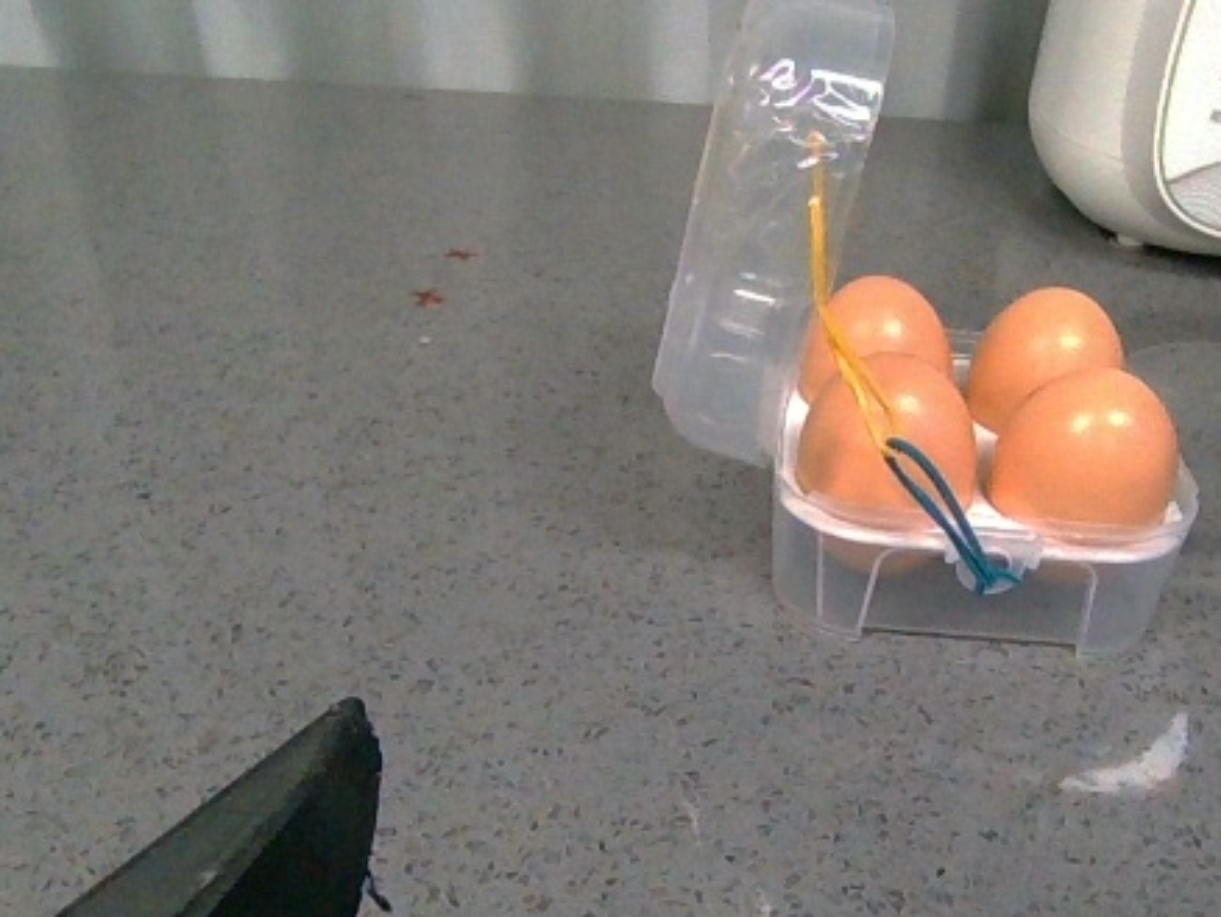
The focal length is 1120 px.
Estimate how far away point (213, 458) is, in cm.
32.4
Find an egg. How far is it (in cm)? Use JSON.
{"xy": [1088, 447], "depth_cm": 24.4}
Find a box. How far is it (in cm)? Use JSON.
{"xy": [798, 107], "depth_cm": 20.5}
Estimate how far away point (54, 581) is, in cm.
27.2
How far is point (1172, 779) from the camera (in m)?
0.233
